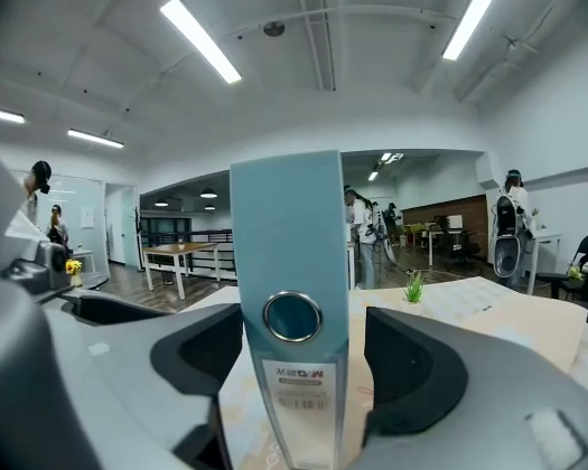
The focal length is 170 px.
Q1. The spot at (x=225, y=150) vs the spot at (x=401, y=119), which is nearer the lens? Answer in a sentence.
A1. It looks like the spot at (x=401, y=119) is nearer.

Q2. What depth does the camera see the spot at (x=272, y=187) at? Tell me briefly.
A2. Around 0.08 meters.

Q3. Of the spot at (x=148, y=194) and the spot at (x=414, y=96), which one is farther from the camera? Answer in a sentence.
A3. It would be the spot at (x=148, y=194).

